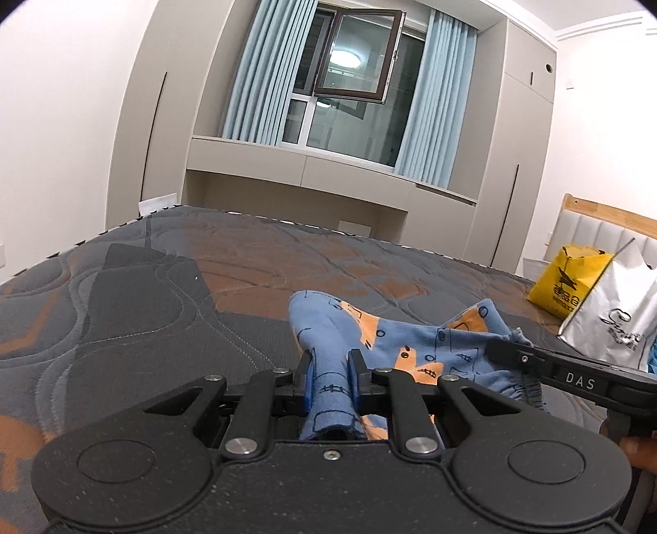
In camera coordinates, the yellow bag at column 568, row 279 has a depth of 30 in.
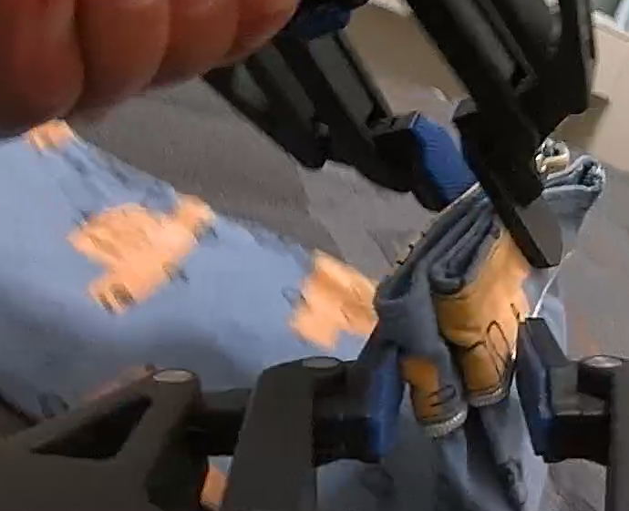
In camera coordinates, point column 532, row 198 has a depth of 7 in.
